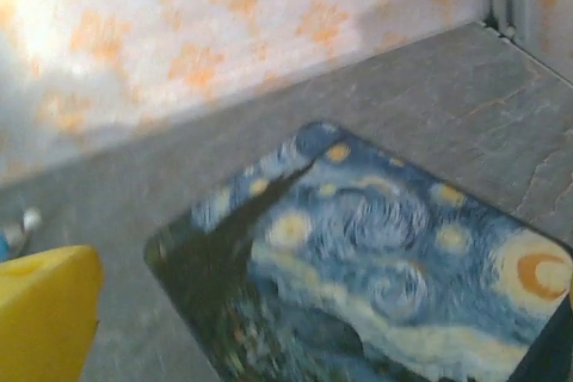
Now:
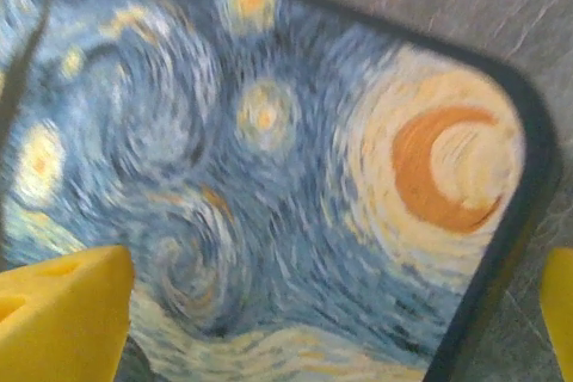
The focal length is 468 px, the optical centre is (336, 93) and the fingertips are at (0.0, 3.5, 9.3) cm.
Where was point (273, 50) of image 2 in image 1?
[460, 215]
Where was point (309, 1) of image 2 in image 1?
[481, 202]
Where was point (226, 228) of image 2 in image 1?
[423, 280]
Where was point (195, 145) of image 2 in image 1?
[408, 242]
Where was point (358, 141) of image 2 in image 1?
[501, 258]
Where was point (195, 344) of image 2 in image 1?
[394, 329]
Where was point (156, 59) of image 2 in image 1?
[390, 202]
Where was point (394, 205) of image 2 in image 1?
[517, 284]
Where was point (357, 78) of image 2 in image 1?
[503, 235]
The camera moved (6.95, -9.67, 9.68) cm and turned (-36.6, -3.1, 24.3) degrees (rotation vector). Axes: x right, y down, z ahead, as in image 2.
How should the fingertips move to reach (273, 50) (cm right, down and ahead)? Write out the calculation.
Match in image 1: (460, 215)
Lens distortion: small
With the camera's turn undone = (460, 215) rotated by (36.6, 3.1, -24.3) degrees = (474, -165)
Parallax in y = -165 − 50 = -215 px
Pixels from centre = -165 − 93 = -258 px
Depth = (focal length × move down − pixels from centre × move ahead) ÷ parallax = (468 × (-9.67) − (-258) × 9.68) ÷ (-215) = (-4525.56 − (-2497.44)) ÷ (-215) = -2028.12 ÷ (-215) = 9.4 cm
Right of the camera = (x − centre x) × depth ÷ focal length = (273 − 336) × 9.4 ÷ 468 = -1.3 cm
Down from the camera = (y − centre y) × depth ÷ focal length = (50 − 93) × 9.4 ÷ 468 = -0.9 cm
From the fingertips = (right, down, depth) − fingertips = (-1.3, -0.9, 9.4) − (0.0, 3.5, 9.3) = (-1.3, -4.4, 0.1) cm
Between the fingers? no
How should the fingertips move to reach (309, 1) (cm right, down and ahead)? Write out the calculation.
Match in image 1: (481, 202)
Lens distortion: small
With the camera's turn undone = (481, 202) rotated by (36.6, 3.1, -24.3) degrees = (493, -191)
Parallax in y = -191 − 1 = -192 px
Pixels from centre = -191 − 93 = -284 px
Depth = (focal length × move down − pixels from centre × move ahead) ÷ parallax = (468 × (-9.67) − (-284) × 9.68) ÷ (-192) = (-4525.56 − (-2749.12)) ÷ (-192) = -1776.44 ÷ (-192) = 9.3 cm
Right of the camera = (x − centre x) × depth ÷ focal length = (309 − 336) × 9.3 ÷ 468 = -0.5 cm
Down from the camera = (y − centre y) × depth ÷ focal length = (1 − 93) × 9.3 ÷ 468 = -1.8 cm
From the fingertips = (right, down, depth) − fingertips = (-0.5, -1.8, 9.3) − (0.0, 3.5, 9.3) = (-0.5, -5.3, 0.0) cm
Between the fingers? no
